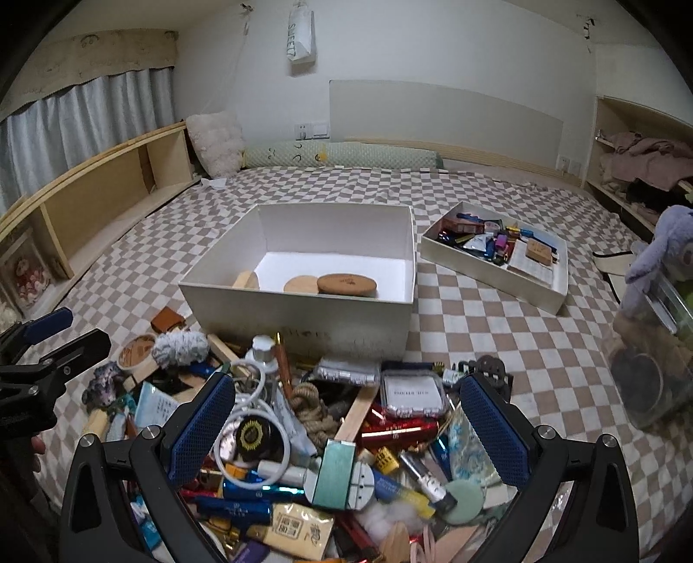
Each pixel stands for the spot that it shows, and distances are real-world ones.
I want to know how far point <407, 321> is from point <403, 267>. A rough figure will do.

roughly 244 mm

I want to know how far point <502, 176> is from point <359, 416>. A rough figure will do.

roughly 1177 mm

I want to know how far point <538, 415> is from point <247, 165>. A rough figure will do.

roughly 1331 mm

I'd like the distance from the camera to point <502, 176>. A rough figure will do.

roughly 960 mm

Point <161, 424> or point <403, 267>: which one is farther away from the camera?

point <403, 267>

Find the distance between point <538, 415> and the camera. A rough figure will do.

roughly 257 mm

